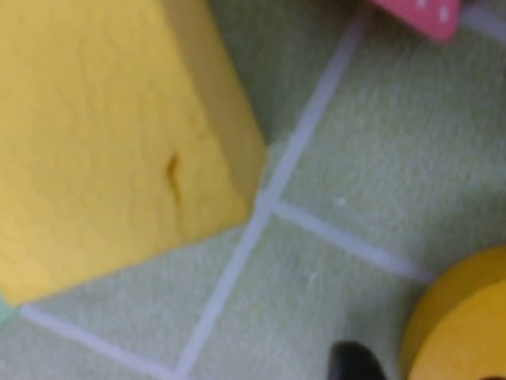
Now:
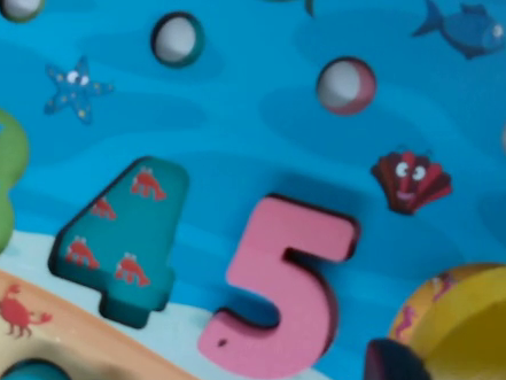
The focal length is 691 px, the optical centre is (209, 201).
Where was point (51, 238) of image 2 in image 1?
out of view
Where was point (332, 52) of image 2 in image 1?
out of view
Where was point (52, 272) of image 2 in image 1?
out of view
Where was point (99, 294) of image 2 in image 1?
out of view
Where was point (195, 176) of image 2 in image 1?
out of view
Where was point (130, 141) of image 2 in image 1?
out of view
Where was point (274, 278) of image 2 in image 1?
out of view
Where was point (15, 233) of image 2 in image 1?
out of view
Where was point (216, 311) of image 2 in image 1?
out of view
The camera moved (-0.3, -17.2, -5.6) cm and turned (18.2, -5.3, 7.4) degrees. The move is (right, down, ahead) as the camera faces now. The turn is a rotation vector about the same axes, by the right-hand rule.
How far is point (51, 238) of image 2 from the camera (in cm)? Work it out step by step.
Match in image 1: out of view, so can't triangulate
Estimated depth ≈ 16.7 cm
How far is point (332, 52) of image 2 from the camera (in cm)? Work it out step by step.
Match in image 1: out of view, so can't triangulate
Estimated depth ≈ 15.2 cm
